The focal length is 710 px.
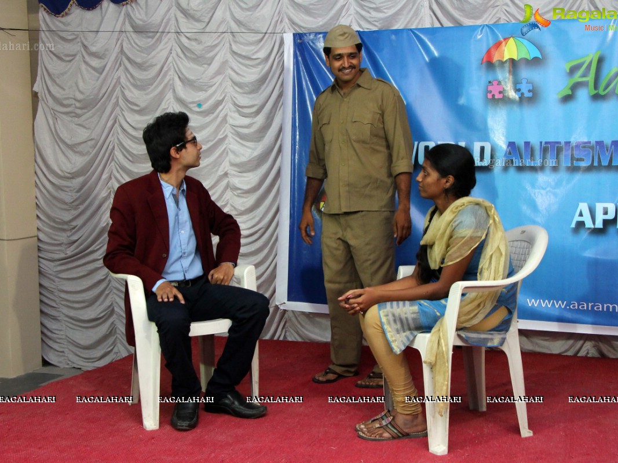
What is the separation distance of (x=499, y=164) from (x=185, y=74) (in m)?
2.32

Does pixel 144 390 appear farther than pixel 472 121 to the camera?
No

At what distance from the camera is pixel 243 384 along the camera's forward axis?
3.80 metres

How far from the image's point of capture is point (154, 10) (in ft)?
16.9

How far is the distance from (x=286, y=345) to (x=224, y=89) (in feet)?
6.02

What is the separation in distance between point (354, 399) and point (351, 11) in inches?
98.2

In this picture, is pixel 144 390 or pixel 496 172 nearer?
pixel 144 390

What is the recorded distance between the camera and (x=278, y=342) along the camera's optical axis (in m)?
4.81

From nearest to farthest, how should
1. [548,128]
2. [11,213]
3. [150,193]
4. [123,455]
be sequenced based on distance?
[123,455], [150,193], [548,128], [11,213]

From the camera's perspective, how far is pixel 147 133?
3.44 metres

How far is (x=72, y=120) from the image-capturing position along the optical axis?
18.2 feet

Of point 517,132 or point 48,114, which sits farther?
point 48,114

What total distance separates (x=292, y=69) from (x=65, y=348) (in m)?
3.01

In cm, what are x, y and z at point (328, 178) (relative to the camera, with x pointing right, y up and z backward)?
(10, 29, -384)

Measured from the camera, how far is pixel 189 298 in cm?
335

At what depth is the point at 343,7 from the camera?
4.61 metres

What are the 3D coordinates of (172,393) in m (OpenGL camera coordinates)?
(-0.62, -0.74, -3.23)

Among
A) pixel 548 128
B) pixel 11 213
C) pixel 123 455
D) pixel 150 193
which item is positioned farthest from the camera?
pixel 11 213

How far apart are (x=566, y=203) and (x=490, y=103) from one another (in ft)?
2.39

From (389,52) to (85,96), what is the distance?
2473 millimetres

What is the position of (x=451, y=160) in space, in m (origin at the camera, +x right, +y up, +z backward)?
(0.59, 0.29, -2.93)

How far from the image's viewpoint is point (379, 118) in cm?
369

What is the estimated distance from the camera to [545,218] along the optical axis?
4122 millimetres
